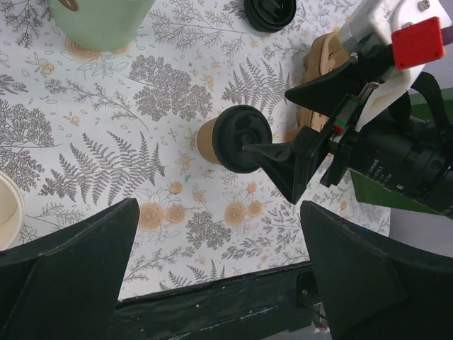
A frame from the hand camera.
### If the gripper slid straight sideways into the cup, which side of the cup, as the camera sees it, would not take the hit, right or left?
left

### If this photo were flipped vertically, which side of the cup would the black lid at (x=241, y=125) appear on, left or right?
right

